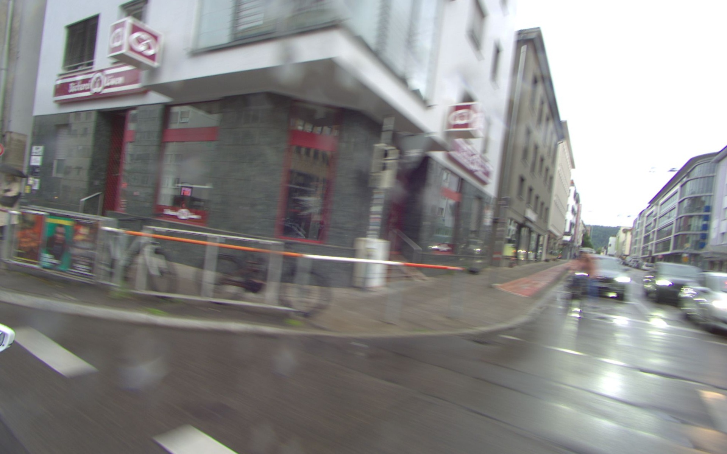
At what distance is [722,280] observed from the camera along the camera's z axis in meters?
10.0

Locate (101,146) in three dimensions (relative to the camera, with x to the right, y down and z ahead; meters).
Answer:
(-8.34, -2.77, 11.82)

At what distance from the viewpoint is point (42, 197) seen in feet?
43.6

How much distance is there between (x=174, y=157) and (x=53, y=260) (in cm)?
514

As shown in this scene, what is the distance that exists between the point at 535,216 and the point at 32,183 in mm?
30087

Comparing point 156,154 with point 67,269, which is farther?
point 156,154

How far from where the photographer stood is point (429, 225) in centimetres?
1200

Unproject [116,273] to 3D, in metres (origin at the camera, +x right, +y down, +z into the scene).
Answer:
(-3.47, 0.48, 5.22)

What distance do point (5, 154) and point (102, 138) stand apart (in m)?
7.90

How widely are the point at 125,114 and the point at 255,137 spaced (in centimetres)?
694

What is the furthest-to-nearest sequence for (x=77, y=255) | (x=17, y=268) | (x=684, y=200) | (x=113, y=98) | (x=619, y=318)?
(x=684, y=200) > (x=113, y=98) > (x=619, y=318) > (x=17, y=268) > (x=77, y=255)

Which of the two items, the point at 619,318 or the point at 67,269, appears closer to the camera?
the point at 67,269

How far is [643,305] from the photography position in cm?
1320

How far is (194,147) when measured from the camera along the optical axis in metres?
15.9

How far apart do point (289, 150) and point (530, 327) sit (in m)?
5.99

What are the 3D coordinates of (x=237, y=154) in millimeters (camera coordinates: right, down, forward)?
(-2751, -1731, 8075)

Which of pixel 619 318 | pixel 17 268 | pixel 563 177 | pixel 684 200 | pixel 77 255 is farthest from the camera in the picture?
pixel 684 200

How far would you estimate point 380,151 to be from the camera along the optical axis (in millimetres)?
7714

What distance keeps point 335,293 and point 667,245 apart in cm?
9726

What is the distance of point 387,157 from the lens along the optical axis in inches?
316

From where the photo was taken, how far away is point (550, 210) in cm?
3868

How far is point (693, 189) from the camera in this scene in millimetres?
66119

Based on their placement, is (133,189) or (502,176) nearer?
(133,189)
